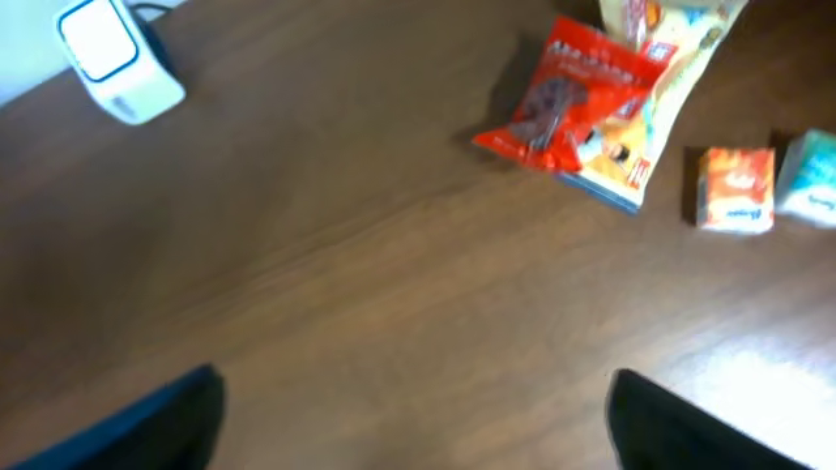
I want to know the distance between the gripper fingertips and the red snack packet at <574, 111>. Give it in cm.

The fingertips are 34.8 cm from the red snack packet at <574, 111>.

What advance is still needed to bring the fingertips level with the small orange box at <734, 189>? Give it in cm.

29.4 cm in the pointing direction.

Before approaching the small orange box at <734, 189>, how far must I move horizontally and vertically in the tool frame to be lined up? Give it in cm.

The in-plane displacement from the gripper axis to the small orange box at <734, 189> amounts to 28.9 cm right and 5.1 cm down.

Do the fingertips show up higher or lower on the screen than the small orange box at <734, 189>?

The fingertips are lower in the photo.

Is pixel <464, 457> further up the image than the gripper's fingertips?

No.

